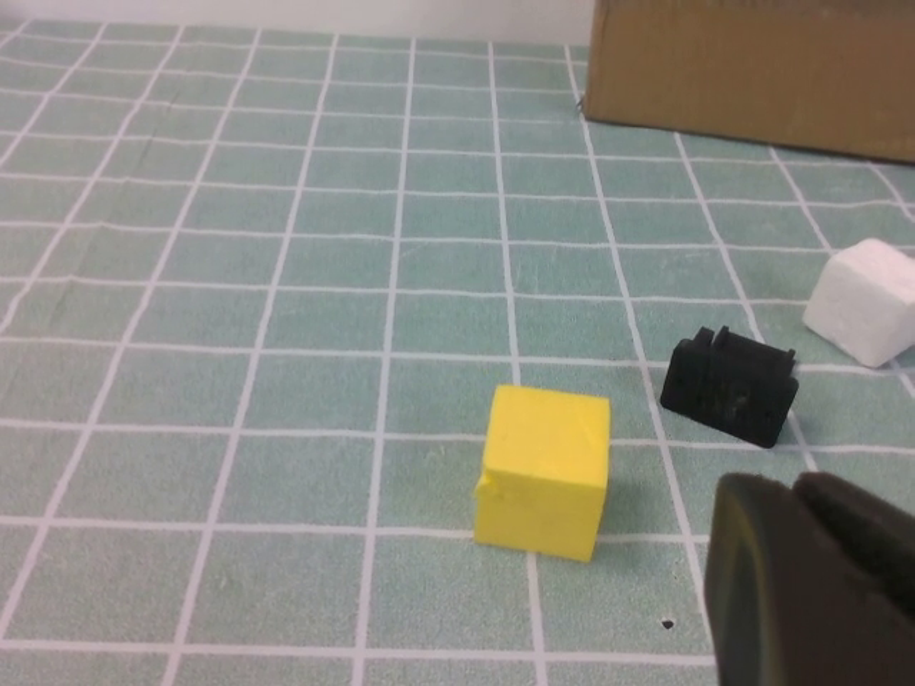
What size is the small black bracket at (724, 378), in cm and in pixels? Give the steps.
Real size: about 4.0 cm
Edges: (671, 359), (790, 403)
Apparent size = sqrt((790 - 671)^2 + (403 - 359)^2) = 127 px
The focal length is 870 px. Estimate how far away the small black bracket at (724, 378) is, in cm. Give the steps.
Distance from the camera = focal length * real size / apparent size = 870 * 4.0 / 127 = 27.4 cm
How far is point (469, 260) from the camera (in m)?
0.375
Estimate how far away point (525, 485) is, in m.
0.240
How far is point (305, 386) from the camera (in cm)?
31.1
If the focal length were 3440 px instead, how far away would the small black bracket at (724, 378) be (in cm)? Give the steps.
Distance from the camera = focal length * real size / apparent size = 3440 * 4.0 / 127 = 108.3 cm
